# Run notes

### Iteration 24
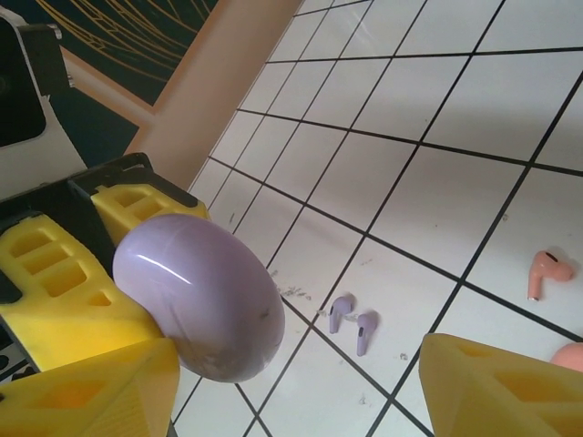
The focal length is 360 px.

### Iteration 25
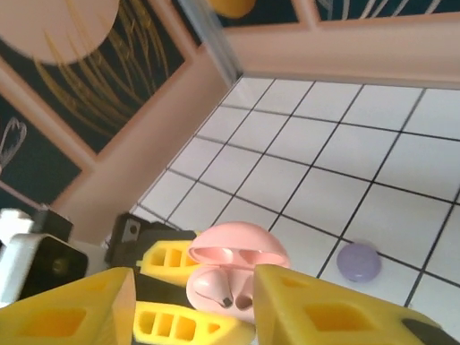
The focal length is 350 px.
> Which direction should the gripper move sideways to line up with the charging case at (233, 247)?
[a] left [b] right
[b]
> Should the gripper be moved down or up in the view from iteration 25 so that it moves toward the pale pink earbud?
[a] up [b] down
[b]
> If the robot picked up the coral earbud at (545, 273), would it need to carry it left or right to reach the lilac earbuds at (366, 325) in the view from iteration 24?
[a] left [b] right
[a]
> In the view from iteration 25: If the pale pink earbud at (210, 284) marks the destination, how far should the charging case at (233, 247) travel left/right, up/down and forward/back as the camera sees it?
Left by 1.0cm / down by 1.7cm / forward by 0.3cm.
